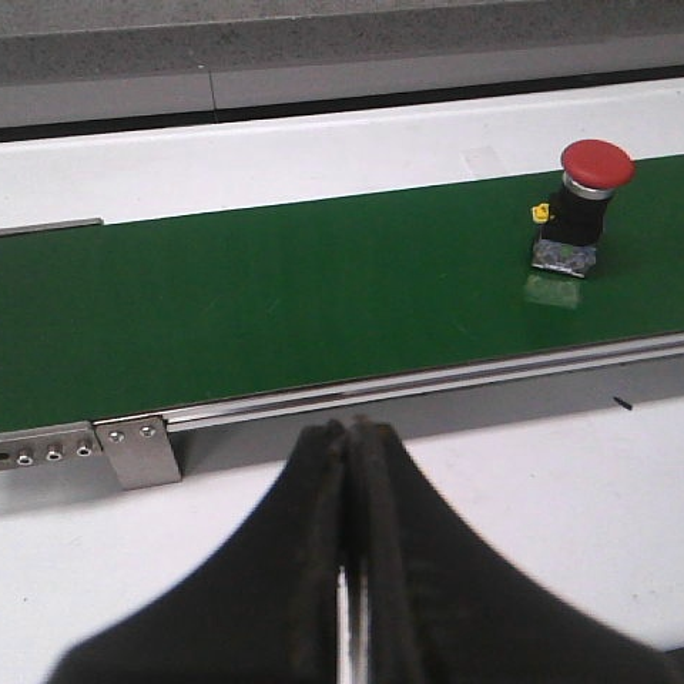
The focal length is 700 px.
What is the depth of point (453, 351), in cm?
38.2
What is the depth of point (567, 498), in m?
0.402
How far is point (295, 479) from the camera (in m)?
0.097
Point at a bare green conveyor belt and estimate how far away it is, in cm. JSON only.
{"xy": [96, 321], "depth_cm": 39.6}
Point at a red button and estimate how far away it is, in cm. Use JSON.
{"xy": [596, 164], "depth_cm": 37.3}
